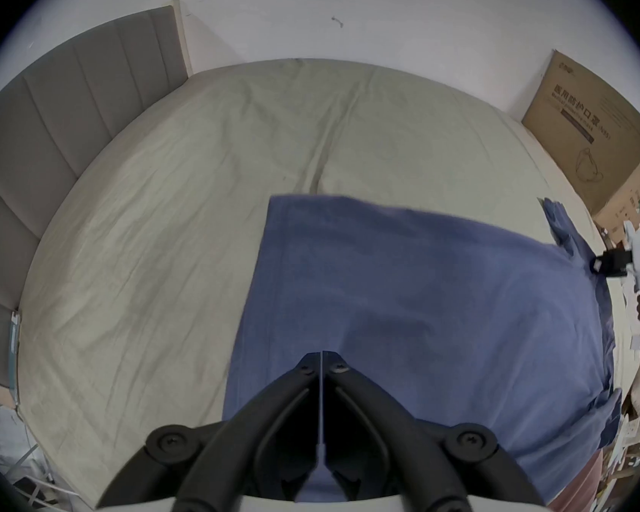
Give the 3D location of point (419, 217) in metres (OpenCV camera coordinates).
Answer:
(0.095, -0.037, 0.192)

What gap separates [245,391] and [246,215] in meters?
0.146

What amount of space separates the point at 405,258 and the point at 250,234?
132 mm

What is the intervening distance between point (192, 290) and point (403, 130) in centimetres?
35.2

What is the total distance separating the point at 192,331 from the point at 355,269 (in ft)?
0.441

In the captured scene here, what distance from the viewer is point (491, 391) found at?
117 millimetres

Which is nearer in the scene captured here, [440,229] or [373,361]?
[373,361]

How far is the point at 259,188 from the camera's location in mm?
208

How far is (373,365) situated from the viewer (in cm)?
13.3

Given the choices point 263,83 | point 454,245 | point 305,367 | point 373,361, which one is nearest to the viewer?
point 305,367

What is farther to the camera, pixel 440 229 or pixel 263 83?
pixel 263 83

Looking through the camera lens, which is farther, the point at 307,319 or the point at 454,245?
the point at 454,245

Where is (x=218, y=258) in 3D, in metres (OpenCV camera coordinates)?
(-0.084, 0.002, 0.167)

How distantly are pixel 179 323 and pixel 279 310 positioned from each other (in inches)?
3.21

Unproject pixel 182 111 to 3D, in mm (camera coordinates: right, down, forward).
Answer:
(-294, -315, 334)

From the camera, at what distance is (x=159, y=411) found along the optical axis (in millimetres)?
102

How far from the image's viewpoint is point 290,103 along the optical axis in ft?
1.045

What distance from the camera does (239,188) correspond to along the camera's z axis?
208 mm

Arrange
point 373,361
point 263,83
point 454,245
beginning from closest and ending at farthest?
point 373,361 < point 454,245 < point 263,83

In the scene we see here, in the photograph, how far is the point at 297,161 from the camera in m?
0.230

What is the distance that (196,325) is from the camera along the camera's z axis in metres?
0.139

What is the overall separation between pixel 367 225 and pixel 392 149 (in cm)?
14.6

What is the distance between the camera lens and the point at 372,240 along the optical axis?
178 millimetres
